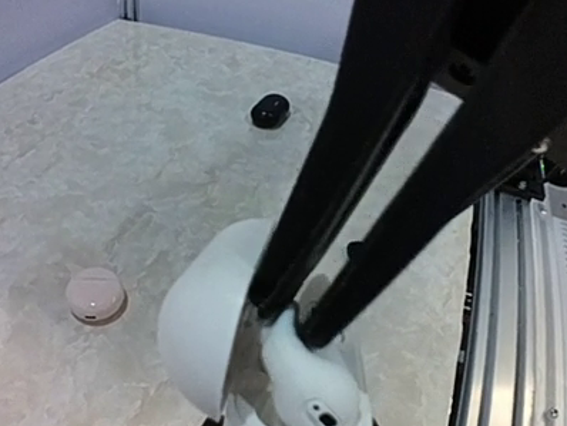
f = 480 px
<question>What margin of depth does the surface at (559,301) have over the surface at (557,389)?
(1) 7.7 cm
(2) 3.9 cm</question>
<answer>(1) 7.7 cm</answer>
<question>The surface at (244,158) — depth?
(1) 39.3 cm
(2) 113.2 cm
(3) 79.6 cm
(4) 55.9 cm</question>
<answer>(4) 55.9 cm</answer>
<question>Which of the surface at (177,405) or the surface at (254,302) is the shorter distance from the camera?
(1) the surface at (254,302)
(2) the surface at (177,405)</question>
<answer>(1) the surface at (254,302)</answer>
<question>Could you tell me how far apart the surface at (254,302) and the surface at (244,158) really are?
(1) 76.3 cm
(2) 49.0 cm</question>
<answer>(2) 49.0 cm</answer>
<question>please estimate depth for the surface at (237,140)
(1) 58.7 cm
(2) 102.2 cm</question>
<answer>(1) 58.7 cm</answer>
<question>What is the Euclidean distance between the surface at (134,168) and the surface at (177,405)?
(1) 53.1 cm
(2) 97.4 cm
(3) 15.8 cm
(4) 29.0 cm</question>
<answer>(4) 29.0 cm</answer>
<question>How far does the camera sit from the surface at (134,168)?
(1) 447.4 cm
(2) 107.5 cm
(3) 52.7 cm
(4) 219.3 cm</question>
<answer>(3) 52.7 cm</answer>
